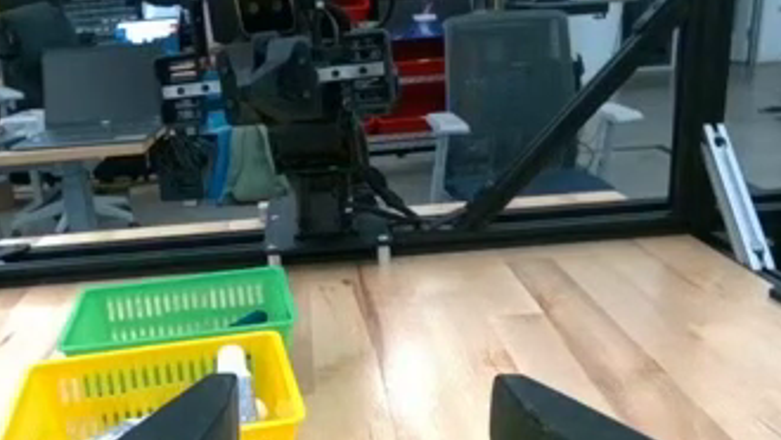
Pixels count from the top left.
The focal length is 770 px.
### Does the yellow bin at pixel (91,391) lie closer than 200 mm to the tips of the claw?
nope

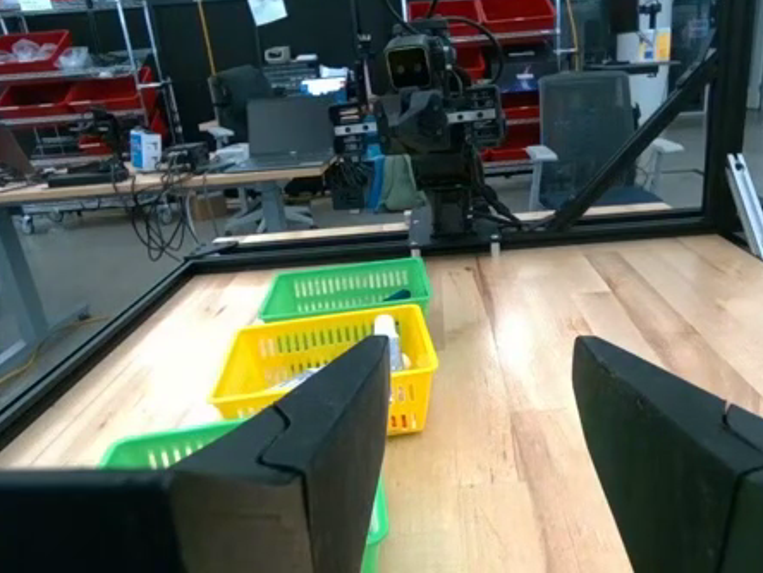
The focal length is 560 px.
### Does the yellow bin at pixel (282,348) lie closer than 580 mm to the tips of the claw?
yep

